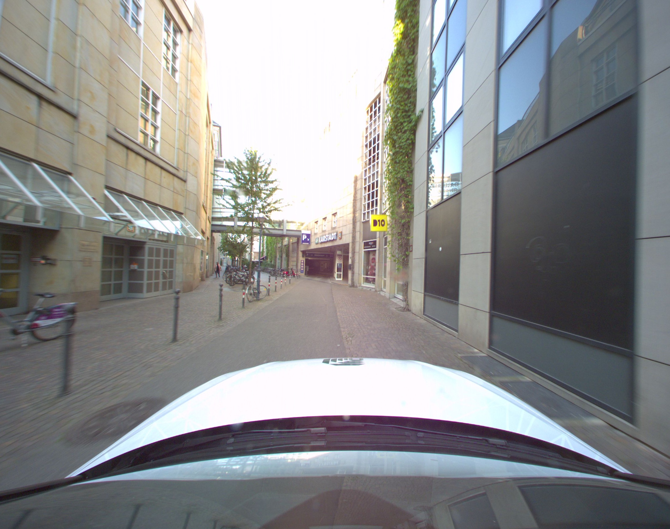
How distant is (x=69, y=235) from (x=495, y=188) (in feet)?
34.8

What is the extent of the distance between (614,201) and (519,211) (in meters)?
1.26

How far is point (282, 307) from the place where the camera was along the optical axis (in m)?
9.36

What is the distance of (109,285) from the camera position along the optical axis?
32.9 ft

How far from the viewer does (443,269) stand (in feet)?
19.7

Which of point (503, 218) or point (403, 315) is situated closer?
point (503, 218)

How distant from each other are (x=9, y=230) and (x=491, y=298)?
1139 centimetres

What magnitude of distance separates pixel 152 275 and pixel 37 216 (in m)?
5.85

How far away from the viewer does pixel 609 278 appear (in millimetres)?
2421

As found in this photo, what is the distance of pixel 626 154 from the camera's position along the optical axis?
7.59ft

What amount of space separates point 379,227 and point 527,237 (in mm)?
8827

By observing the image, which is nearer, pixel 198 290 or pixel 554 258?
pixel 554 258

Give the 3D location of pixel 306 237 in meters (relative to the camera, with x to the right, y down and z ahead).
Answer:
(-3.66, -2.71, 27.38)

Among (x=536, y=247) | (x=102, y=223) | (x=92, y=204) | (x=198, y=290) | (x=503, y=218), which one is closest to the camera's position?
(x=536, y=247)

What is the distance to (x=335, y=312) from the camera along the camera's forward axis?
27.3 feet

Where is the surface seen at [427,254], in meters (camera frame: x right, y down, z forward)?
(2.50, -0.23, 7.11)

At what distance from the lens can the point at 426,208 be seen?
24.1ft

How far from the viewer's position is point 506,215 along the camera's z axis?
394cm

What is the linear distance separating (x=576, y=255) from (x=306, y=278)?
25452 mm

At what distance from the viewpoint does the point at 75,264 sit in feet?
23.2

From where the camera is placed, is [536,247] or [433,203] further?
[433,203]

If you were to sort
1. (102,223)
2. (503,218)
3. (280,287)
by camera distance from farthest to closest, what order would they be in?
(280,287)
(102,223)
(503,218)

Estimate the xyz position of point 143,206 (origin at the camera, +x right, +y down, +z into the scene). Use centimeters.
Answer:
(-771, -221, 986)
